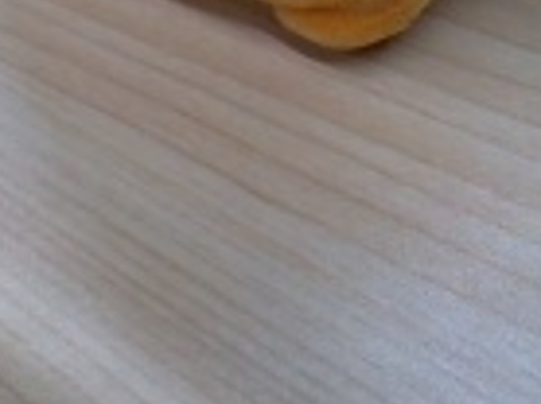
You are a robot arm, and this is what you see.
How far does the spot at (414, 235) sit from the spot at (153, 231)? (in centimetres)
Roughly 3.6 centimetres.
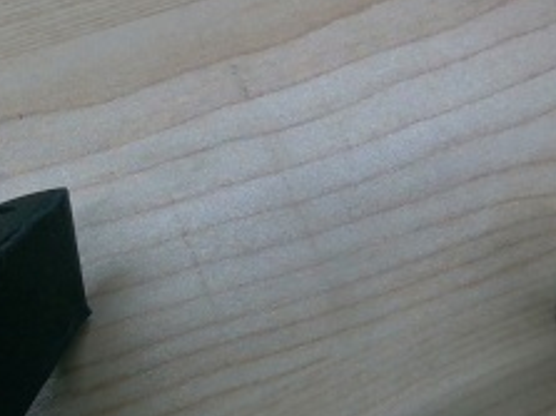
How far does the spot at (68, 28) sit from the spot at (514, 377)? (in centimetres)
Roughly 12.3 centimetres.
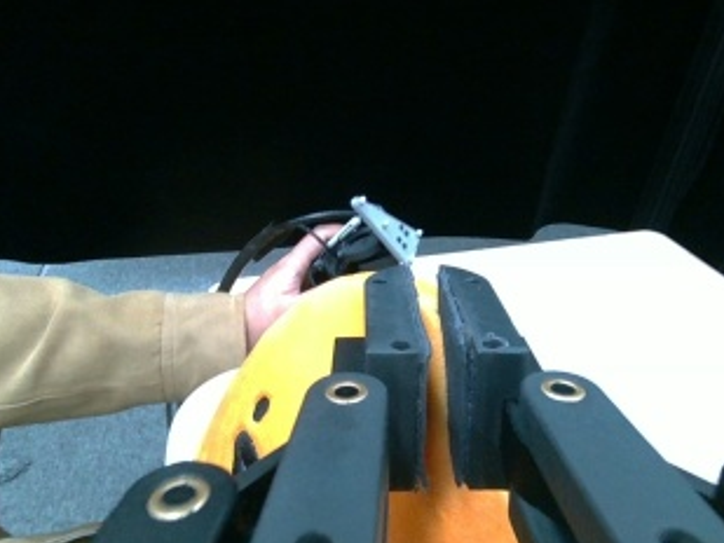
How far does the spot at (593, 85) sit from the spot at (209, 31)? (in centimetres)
Roughly 99.2 centimetres.
